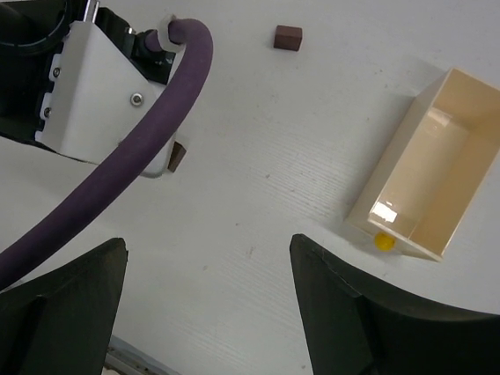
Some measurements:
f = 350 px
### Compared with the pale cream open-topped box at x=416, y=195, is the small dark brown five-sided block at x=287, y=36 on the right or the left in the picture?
Left.

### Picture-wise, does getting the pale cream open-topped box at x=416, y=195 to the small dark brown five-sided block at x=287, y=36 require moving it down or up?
Up.

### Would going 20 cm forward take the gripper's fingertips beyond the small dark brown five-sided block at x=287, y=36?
No.

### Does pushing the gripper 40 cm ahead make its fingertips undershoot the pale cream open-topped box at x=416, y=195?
No.

